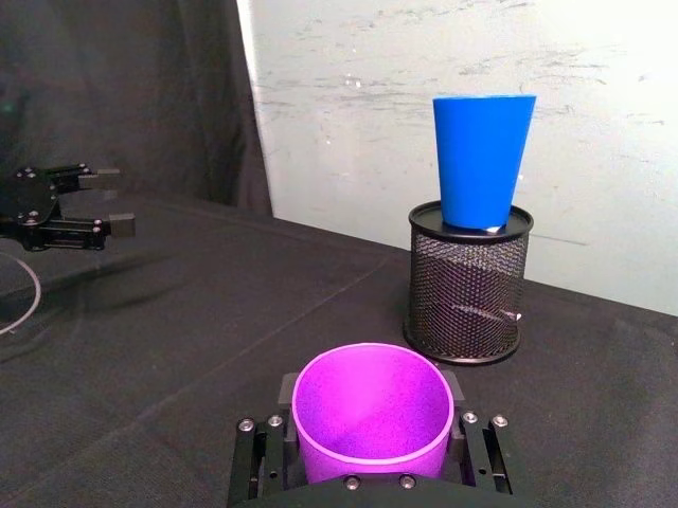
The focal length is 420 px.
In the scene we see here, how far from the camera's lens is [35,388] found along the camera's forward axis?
0.942 ft

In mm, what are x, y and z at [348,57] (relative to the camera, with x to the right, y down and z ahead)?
(18, -375, 789)

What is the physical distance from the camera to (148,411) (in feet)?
0.863

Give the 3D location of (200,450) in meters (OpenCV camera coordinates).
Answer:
(-0.077, 0.110, 0.233)

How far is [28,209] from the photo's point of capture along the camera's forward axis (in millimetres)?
311

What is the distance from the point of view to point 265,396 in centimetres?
27.2

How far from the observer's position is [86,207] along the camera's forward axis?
0.753 metres

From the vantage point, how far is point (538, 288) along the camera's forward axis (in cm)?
39.6

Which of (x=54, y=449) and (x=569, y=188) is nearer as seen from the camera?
(x=54, y=449)

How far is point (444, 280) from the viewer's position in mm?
279

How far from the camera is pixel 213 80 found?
890 millimetres

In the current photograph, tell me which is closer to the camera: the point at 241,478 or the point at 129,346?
the point at 241,478

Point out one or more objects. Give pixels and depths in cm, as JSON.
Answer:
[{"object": "purple cup", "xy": [373, 411], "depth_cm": 16.8}, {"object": "blue cup", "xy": [482, 161], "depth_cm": 25.3}]

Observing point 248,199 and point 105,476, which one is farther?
point 248,199

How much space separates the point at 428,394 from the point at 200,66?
0.896 m

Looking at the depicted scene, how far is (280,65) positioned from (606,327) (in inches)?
32.53

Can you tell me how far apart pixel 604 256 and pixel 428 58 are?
412 millimetres

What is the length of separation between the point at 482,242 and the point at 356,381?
0.136 meters
